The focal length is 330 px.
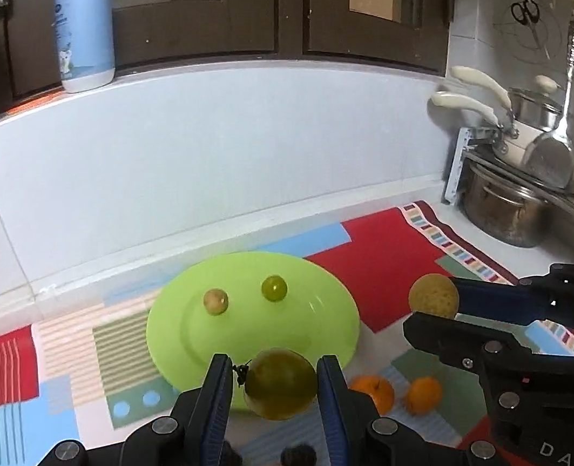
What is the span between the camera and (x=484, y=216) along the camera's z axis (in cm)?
53.3

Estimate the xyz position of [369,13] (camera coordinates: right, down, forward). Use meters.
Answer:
(0.136, -0.367, 0.448)

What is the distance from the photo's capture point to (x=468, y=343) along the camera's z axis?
10.9 cm

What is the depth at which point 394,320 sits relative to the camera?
351mm

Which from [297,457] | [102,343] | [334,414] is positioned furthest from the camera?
[102,343]

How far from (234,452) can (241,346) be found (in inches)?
4.73

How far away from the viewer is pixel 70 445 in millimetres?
56

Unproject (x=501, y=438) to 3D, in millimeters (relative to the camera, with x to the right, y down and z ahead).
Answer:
(66, 58, 69)

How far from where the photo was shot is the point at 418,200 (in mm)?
585

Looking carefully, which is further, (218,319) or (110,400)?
(218,319)

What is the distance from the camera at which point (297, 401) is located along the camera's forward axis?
0.344 ft

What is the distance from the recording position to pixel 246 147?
0.38 m

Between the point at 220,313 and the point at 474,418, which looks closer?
the point at 474,418

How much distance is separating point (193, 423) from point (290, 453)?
0.16 meters

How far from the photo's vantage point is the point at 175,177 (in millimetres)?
350

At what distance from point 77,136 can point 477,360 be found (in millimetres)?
352

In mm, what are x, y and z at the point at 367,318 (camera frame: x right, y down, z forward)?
(91, 93, 353)

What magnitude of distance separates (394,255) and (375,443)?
41.0 centimetres

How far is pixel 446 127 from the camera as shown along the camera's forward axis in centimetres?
56.1

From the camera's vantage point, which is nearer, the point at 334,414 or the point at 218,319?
the point at 334,414

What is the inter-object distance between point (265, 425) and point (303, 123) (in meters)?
0.34

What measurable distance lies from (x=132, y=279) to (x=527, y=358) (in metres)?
0.38

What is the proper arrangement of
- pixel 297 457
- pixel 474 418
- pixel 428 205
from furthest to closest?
pixel 428 205 > pixel 474 418 > pixel 297 457
